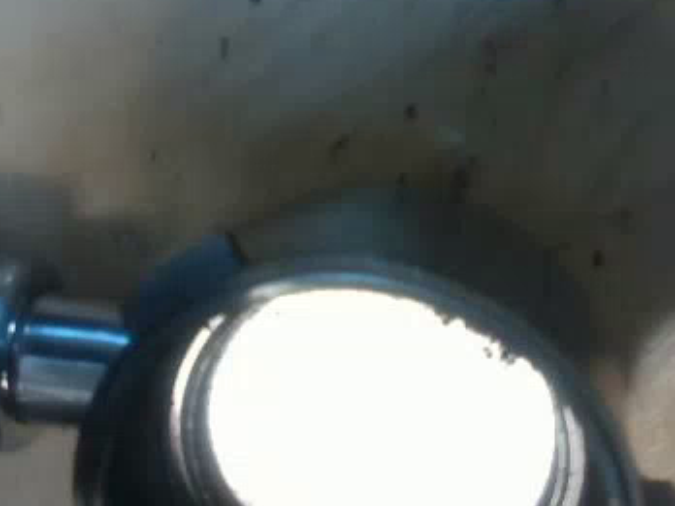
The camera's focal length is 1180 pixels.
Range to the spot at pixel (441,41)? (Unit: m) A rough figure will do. It's 0.14 m away.
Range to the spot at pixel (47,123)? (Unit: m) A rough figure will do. It's 0.16 m away.
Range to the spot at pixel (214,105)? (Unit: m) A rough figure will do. It's 0.15 m away.
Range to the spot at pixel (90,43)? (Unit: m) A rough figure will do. It's 0.15 m away.
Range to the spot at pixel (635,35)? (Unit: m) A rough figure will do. It's 0.13 m away.
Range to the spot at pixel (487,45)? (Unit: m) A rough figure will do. It's 0.14 m away.
